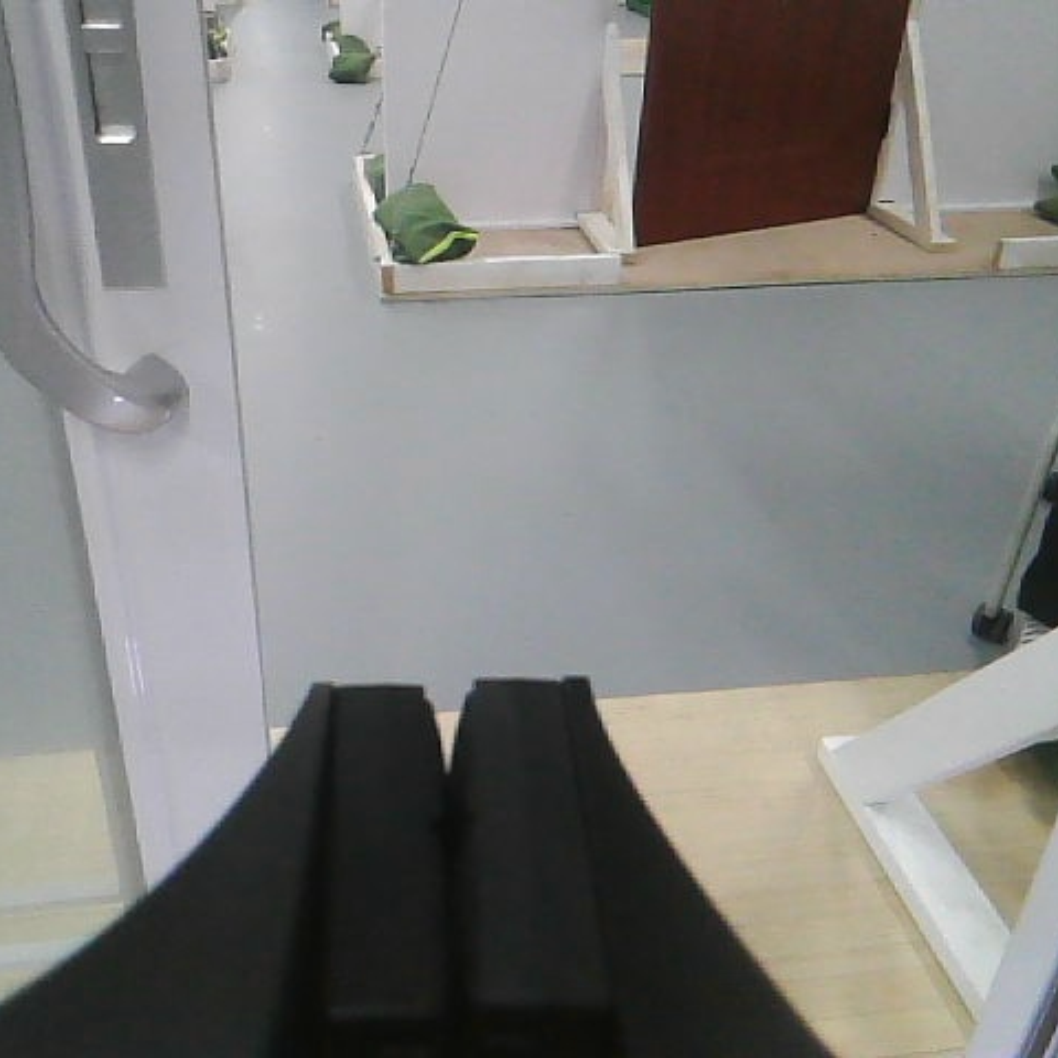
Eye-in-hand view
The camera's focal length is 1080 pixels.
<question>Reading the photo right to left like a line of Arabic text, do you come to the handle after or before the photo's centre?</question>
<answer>After.</answer>
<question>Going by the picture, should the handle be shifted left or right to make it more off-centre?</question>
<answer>Left.</answer>
